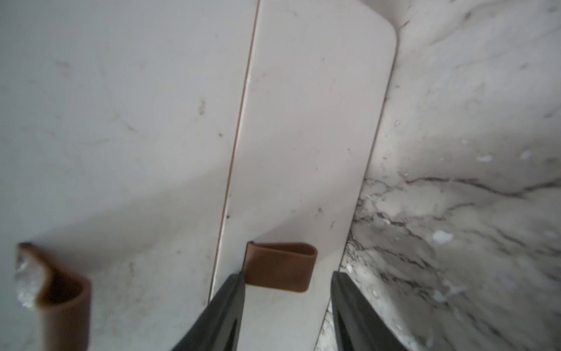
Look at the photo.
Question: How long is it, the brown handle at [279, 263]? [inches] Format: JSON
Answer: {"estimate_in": 1.4}

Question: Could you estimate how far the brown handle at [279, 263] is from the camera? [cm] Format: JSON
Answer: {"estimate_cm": 9.6}

